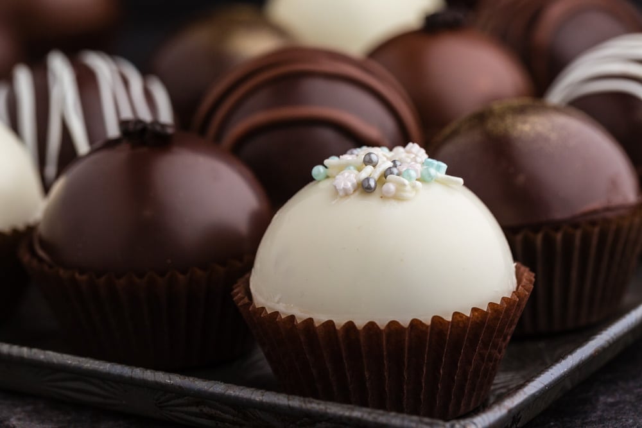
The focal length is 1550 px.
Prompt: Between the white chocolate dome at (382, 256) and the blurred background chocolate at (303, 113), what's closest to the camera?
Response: the white chocolate dome

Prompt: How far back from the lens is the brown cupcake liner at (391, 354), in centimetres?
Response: 19.6 cm

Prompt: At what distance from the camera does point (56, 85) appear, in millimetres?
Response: 281 mm

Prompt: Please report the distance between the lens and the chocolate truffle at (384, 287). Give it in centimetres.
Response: 19.5 cm

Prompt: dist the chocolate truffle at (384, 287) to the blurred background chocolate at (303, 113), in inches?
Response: 2.4 in

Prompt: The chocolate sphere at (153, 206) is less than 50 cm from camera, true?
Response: yes

